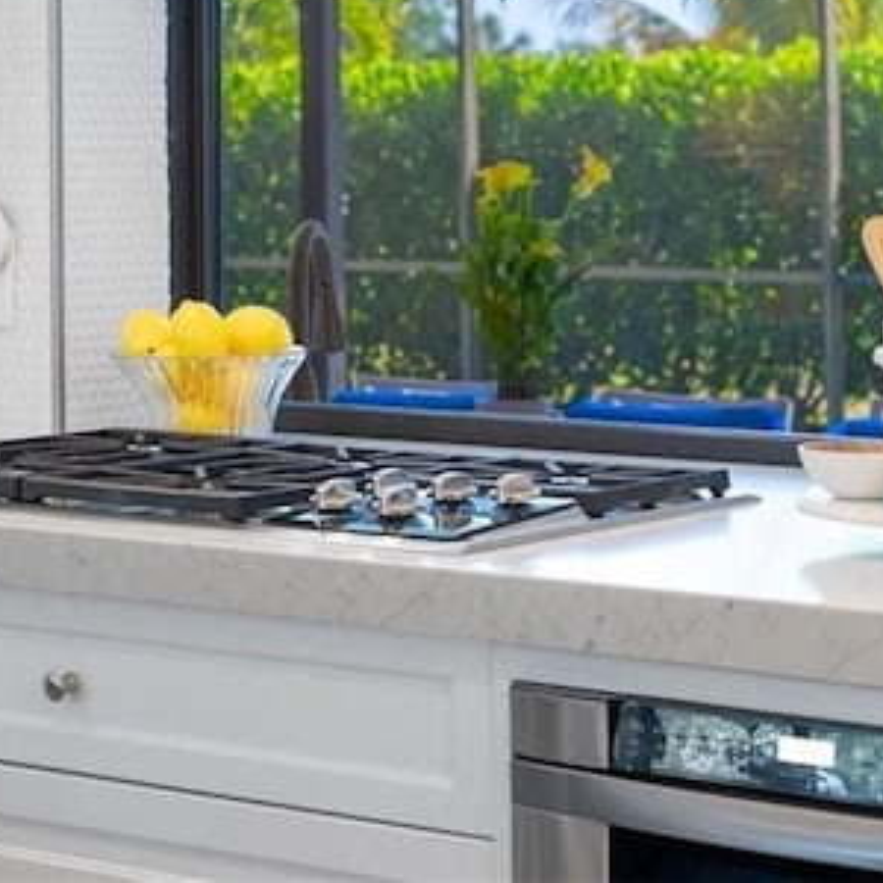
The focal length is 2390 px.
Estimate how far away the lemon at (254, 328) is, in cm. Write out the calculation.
Opposite edges: (224, 330), (291, 330)
Actual span ≈ 8.0 cm
Apparent span = 291 - 224 = 67 px
Depth = focal length · actual span / apparent span = 2390 · 8.0 / 67 = 285.4 cm
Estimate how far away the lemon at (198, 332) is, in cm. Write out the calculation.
Opposite edges: (168, 329), (226, 330)
Actual span ≈ 7.0 cm
Apparent span = √((226 - 168)² + (330 - 329)²) = 58 px
Depth = focal length · actual span / apparent span = 2390 · 7.0 / 58 = 288.4 cm
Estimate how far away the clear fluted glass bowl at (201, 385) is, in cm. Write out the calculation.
Opposite edges: (121, 368), (306, 357)
Actual span ≈ 22.0 cm
Apparent span = √((306 - 121)² + (368 - 357)²) = 185 px
Depth = focal length · actual span / apparent span = 2390 · 22.0 / 185 = 284.2 cm
